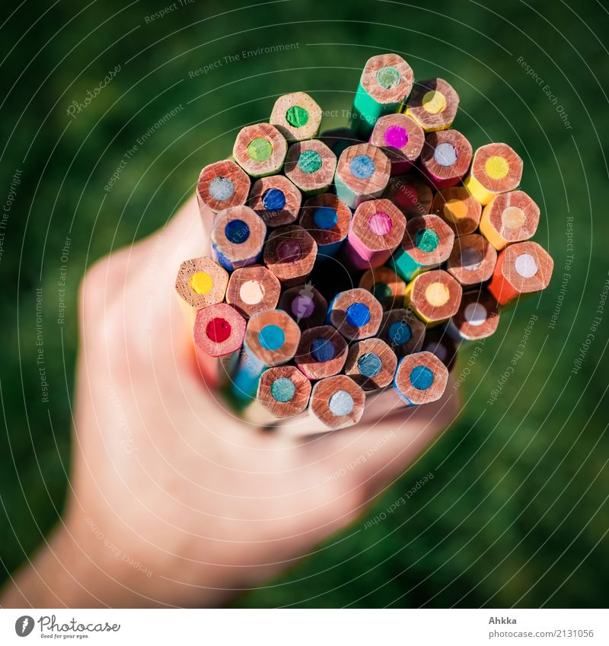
Estimate the real-world distance between the point at (351, 364) and the blue painted pencil at pixel (264, 349). Report lengths in m.
0.014m
How much distance lies between the point at (314, 189) and the point at (290, 163), point to point, in m?
0.005m
Is it more than 0.3m from the camera to the blue painted pencil at pixel (264, 349)? Reply YES or NO.
NO
What's the range from the camera to the point at (290, 163), in m?
0.137m
What distance separates the point at (314, 189) from the camera, in m?
0.137m
